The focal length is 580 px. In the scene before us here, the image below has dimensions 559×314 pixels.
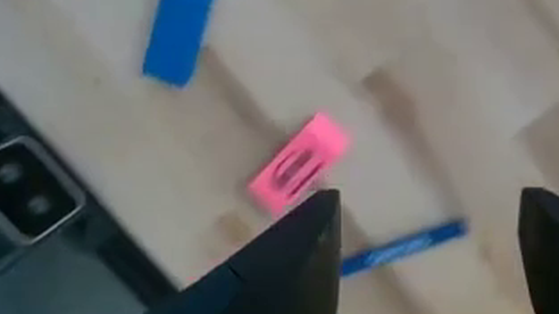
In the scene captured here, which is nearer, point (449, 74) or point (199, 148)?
point (449, 74)

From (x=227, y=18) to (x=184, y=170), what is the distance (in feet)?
0.25

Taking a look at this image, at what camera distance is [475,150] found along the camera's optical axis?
26.4 centimetres

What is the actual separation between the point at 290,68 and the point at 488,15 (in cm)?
9.3

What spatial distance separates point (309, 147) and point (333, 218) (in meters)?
0.18

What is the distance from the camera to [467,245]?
27.8cm

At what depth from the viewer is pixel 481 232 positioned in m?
0.28

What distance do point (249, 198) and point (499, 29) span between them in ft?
0.47

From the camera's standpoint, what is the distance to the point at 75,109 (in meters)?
0.29

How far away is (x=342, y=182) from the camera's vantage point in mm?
280

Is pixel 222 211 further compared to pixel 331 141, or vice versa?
pixel 222 211

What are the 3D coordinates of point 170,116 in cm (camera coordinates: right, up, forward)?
(-5.0, 1.9, 28.6)

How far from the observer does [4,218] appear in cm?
25.9

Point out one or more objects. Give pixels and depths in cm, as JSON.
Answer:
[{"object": "blue eraser", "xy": [181, 24], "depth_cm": 26.7}, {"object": "pink eraser", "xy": [295, 165], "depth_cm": 27.7}]

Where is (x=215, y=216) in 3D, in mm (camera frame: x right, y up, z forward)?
(-30, -29, 298)

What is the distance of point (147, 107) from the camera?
28.7 cm

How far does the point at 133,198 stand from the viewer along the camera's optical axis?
303 millimetres
